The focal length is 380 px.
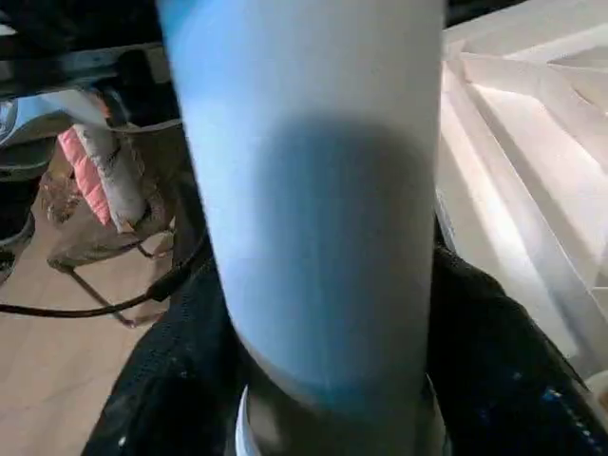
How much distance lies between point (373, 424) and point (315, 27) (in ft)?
0.232

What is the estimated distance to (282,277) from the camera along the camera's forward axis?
59 mm

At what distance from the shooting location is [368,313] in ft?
0.201

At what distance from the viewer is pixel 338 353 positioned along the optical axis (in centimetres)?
6.4

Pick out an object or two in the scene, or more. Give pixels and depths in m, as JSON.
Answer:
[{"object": "white leg", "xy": [314, 218], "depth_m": 0.053}]

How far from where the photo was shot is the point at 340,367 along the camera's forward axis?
0.215ft

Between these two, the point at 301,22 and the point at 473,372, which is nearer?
the point at 301,22

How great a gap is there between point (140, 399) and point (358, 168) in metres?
0.046

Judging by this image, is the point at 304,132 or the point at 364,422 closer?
the point at 304,132

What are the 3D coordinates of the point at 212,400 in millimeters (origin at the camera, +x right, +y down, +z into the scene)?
(-16, 29, 65)

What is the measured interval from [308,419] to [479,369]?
0.109ft

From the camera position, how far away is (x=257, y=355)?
0.069m

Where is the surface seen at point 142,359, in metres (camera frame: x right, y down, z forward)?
(-0.027, 0.021, 0.062)

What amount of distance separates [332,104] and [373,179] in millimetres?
12

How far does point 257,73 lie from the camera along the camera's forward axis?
0.047 meters

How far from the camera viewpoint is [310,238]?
0.055m

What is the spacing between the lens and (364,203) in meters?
0.053
